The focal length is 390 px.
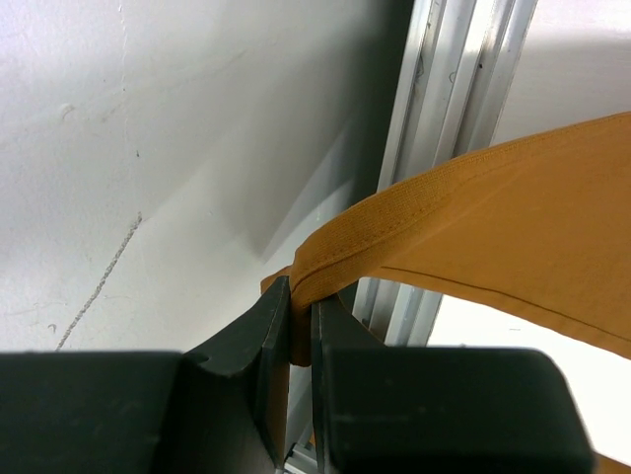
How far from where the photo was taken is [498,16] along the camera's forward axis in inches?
7.91

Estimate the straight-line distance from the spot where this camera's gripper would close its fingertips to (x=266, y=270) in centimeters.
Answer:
14.3

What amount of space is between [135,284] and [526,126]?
0.22 m

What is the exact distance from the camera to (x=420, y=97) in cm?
26.3

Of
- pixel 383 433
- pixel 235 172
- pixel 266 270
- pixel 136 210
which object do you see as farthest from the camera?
pixel 266 270

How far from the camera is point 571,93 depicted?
191 mm

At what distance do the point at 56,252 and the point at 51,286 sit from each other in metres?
0.01

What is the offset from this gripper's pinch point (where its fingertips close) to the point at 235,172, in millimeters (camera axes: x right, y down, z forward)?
(-38, -54, 65)

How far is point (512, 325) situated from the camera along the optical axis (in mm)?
256

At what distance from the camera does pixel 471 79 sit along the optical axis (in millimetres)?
223

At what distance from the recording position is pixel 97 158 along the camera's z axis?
14.0 centimetres

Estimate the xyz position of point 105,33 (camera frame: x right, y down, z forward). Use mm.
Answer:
(-70, -69, 127)

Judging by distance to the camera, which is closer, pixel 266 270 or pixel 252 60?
pixel 252 60

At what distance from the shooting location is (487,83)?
21.6 cm

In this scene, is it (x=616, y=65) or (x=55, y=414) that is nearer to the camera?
(x=55, y=414)

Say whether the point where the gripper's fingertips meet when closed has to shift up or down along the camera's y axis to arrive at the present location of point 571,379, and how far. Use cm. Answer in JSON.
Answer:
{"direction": "down", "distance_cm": 7.8}

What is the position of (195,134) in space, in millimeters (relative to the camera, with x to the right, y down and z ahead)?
(-55, -49, 179)

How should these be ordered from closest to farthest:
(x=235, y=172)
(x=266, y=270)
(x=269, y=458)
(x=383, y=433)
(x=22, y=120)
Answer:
1. (x=383, y=433)
2. (x=269, y=458)
3. (x=22, y=120)
4. (x=235, y=172)
5. (x=266, y=270)

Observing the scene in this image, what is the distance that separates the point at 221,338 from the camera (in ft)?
0.28

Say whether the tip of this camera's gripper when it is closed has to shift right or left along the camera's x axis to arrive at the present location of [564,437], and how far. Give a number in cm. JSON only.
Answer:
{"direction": "right", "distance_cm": 2.5}

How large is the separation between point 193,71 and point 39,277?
0.10 m

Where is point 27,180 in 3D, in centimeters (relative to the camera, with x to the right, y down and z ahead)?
(-9.1, -1.9, 12.2)

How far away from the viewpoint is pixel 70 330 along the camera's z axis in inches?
6.13

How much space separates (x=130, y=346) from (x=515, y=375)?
19.7 cm

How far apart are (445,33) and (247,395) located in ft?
0.80

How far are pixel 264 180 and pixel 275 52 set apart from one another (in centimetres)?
7.4

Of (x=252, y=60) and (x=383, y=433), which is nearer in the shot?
(x=383, y=433)
